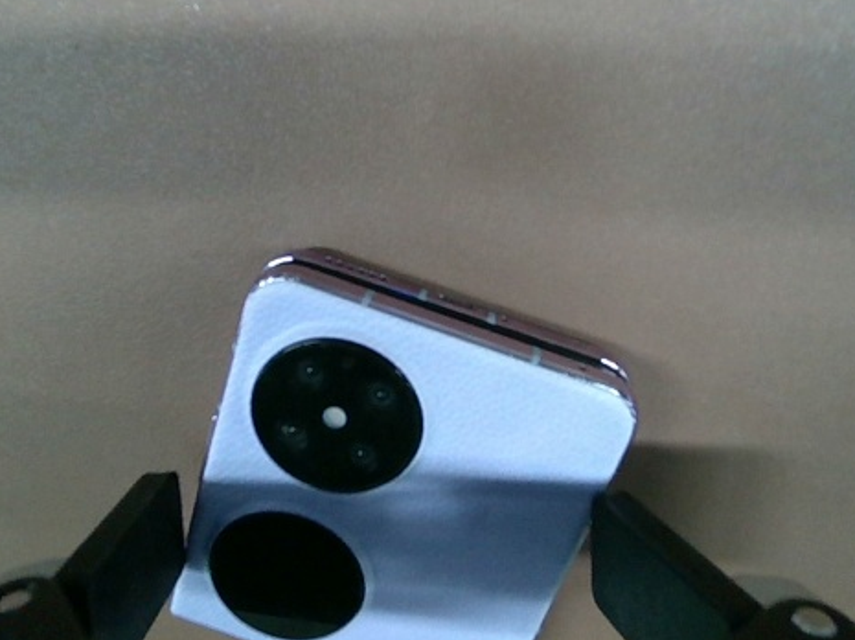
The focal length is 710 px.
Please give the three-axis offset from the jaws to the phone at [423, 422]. 0.7 cm to the right, 2.7 cm up and 3.0 cm back
